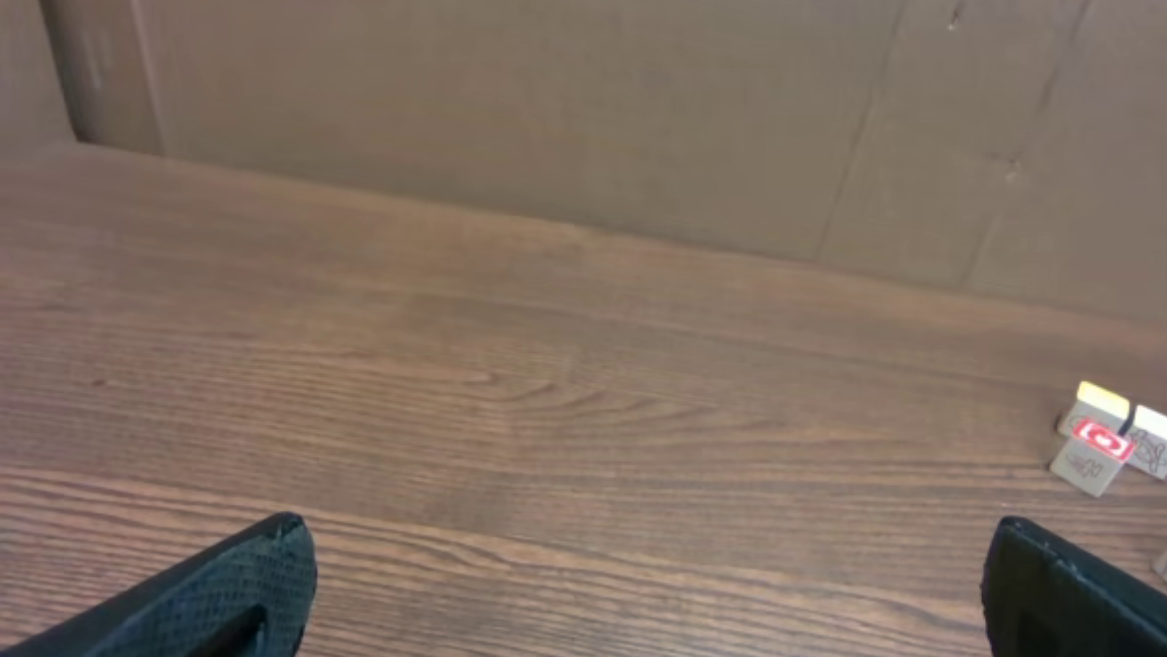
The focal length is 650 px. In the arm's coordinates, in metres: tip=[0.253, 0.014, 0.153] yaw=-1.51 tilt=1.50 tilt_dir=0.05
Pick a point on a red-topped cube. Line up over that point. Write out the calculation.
Red-topped cube: pixel (1096, 450)
Spot straight below the gripper: below the picture
Gap right in the picture ~ 0.301 m
Gap up in the picture ~ 0.228 m
Picture right, in the arm's axes = (cos(yaw), sin(yaw)) = (cos(-1.51), sin(-1.51)) = (0.061, -0.998)
Picture up, in the arm's axes = (-sin(yaw), cos(yaw)) = (0.998, 0.061)
Move = gap right * picture right + gap up * picture up = 0.301 * (0.061, -0.998) + 0.228 * (0.998, 0.061) = (0.246, -0.286) m
Target = tip + move = (0.253, 0.014) + (0.246, -0.286) = (0.499, -0.272) m
Distance to move = sqrt(0.246**2 + (-0.286)**2) = 0.377 m
Lined up before moving (within 0.02 m)? 0.377 >= 0.02, so no
